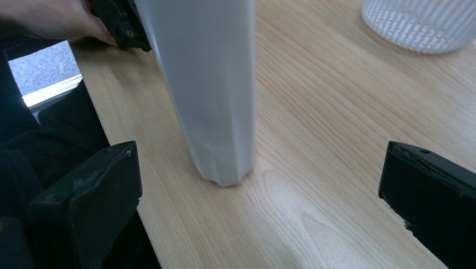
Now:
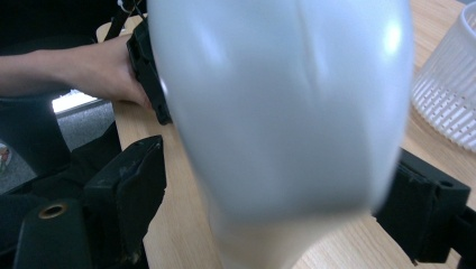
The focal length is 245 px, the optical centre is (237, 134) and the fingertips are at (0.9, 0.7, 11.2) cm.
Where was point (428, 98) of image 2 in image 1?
[377, 14]
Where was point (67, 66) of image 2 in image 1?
[14, 2]
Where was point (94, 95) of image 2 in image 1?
[51, 34]
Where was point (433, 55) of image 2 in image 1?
out of view
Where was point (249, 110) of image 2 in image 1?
out of view
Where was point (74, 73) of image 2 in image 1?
[22, 8]
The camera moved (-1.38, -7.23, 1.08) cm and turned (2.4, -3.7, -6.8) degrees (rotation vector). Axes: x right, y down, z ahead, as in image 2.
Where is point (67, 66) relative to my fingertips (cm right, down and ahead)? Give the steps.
Same point in image 1: (14, 2)
Lens distortion: small
Without the rotation = (14, 2) rotated by (-2.4, 3.7, 6.8) degrees = (61, -1)
Shift in y = -1 - 66 = -67 px
Pixels from centre = -1 - 134 = -135 px
Depth = (focal length * move down - pixels from centre * move ahead) / shift = (245 * (-7.23) - (-135) * 1.08) / (-67) = (-1771.35 - (-145.8)) / (-67) = -1625.55 / (-67) = 24.3 cm
Right of the camera: about -17.1 cm
Down from the camera: about -6.8 cm
Offset = (right, down, depth) - fingertips = (-17.1, -6.8, 24.3) - (0.9, 0.7, 11.2) = (-18.0, -7.5, 13.1) cm
Between the fingers? no
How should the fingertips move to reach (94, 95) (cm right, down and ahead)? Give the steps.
Same point in image 1: (51, 34)
Lens distortion: small
Without the rotation = (51, 34) rotated by (-2.4, 3.7, 6.8) degrees = (89, 31)
Shift in y = 31 - 95 = -64 px
Pixels from centre = 31 - 134 = -103 px
Depth = (focal length * move down - pixels from centre * move ahead) / shift = (245 * (-7.23) - (-103) * 1.08) / (-64) = (-1771.35 - (-111.24)) / (-64) = -1660.11 / (-64) = 25.9 cm
Right of the camera = (x - centre x) * depth / focal length = (94 - 237) * 25.9 / 245 = -15.1 cm
Down from the camera = (y - centre y) * depth / focal length = (95 - 134) * 25.9 / 245 = -4.1 cm
Offset = (right, down, depth) - fingertips = (-15.1, -4.1, 25.9) - (0.9, 0.7, 11.2) = (-16.0, -4.8, 14.7) cm
Between the fingers? no
